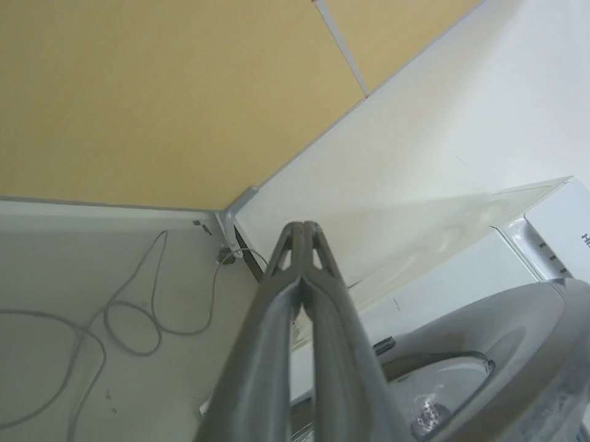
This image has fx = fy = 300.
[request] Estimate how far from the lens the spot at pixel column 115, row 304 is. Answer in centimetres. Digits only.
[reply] 72.8
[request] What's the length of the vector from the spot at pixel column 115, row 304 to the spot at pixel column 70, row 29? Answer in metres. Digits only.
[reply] 0.576
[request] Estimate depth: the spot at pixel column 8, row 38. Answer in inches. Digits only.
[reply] 15.1
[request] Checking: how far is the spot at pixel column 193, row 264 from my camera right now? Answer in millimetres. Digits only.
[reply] 1017
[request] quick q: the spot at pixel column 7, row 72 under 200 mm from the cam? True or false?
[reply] False
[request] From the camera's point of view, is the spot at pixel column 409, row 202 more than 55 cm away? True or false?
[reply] True
